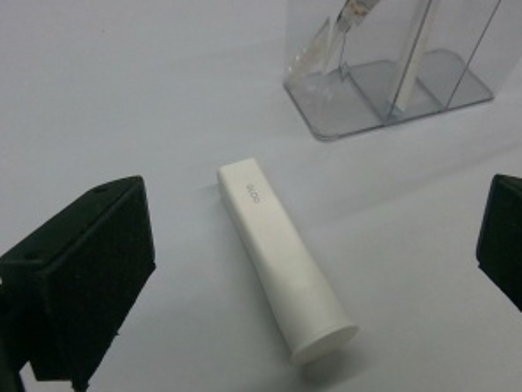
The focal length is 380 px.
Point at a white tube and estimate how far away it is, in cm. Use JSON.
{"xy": [316, 325], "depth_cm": 13.0}
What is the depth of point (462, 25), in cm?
18.2
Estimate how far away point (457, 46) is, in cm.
19.3
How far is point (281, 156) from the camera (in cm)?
20.8
